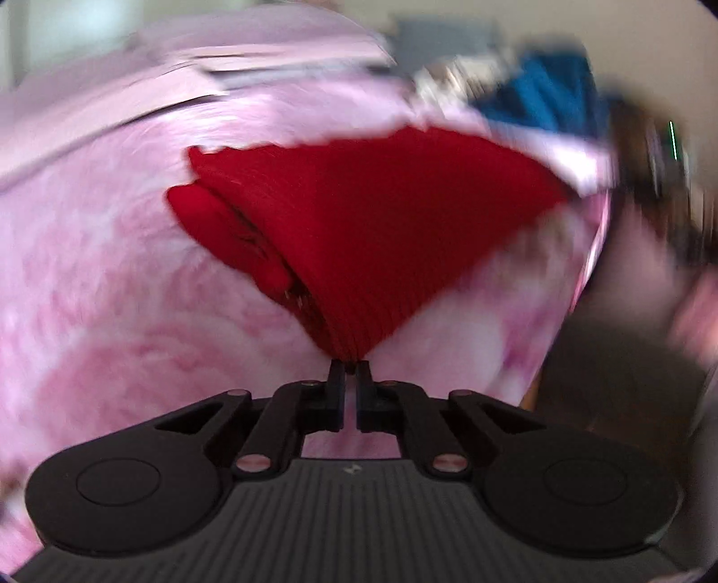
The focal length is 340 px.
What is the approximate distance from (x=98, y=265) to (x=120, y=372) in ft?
0.39

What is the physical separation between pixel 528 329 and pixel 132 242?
1.043 ft

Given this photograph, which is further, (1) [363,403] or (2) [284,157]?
(2) [284,157]

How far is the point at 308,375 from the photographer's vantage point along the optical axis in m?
0.17

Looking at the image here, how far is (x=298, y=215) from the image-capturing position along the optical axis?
207 millimetres

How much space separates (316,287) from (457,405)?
9.9 cm

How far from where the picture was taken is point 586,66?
1.896 ft

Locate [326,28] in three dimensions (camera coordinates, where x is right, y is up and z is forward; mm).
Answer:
(-78, 749, 744)

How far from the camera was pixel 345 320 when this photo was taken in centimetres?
16.2

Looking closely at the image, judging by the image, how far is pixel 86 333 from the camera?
0.17m

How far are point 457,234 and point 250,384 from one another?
16.5 centimetres

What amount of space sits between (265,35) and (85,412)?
86.7 centimetres

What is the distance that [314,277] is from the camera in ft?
0.57

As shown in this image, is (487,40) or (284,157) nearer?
(284,157)

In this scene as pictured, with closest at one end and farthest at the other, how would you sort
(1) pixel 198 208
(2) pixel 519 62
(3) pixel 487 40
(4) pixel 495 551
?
(4) pixel 495 551 < (1) pixel 198 208 < (2) pixel 519 62 < (3) pixel 487 40

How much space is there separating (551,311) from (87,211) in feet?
1.52

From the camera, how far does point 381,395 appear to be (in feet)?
0.35

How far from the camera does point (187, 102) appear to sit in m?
0.56

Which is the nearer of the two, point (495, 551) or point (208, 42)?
point (495, 551)

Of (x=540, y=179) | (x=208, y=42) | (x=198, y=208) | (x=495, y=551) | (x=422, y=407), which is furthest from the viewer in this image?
(x=208, y=42)

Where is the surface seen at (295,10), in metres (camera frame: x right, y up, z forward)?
(-0.177, 0.850, 0.747)

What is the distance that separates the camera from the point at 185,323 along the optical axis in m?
0.18

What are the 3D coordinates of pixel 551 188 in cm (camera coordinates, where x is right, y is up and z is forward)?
(24.3, 12.7, 35.0)
